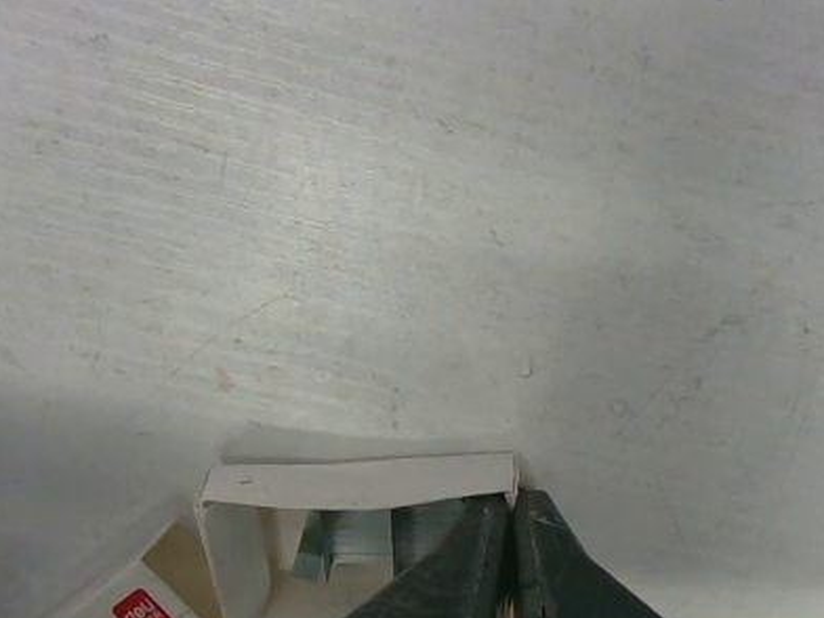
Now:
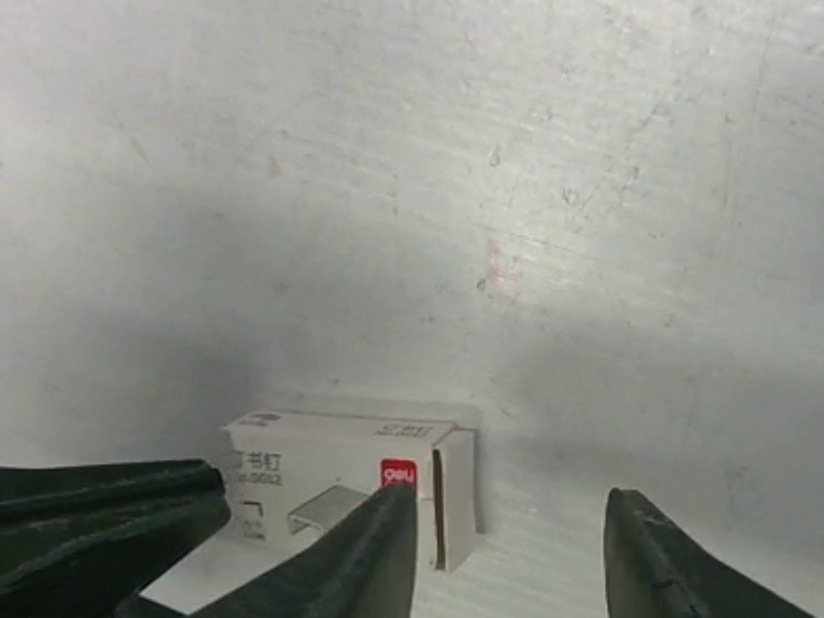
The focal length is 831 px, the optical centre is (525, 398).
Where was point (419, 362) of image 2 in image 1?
hidden
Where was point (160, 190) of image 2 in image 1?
[51, 406]
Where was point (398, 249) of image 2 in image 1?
[399, 465]
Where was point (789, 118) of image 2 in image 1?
out of view
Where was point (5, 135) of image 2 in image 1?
out of view
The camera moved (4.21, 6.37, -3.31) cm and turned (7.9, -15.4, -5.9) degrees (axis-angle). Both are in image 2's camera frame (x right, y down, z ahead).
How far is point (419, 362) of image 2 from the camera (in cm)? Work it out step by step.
In image 1: hidden, so can't triangulate
Depth: about 18.6 cm
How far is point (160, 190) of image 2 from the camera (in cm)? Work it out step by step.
In image 1: (51, 406)
Lens distortion: small
Corrected for the turn = (51, 406) rotated by (-7.9, 15.4, 5.9) degrees = (307, 482)
Shift in y = 482 - 190 = 292 px
Pixels from centre = 482 - 398 = 84 px
Depth = (focal length * move down - pixels from centre * move ahead) / shift = (831 * 6.37 - 84 * (-3.31)) / 292 = (5293.47 - (-278.04)) / 292 = 5571.51 / 292 = 19.1 cm
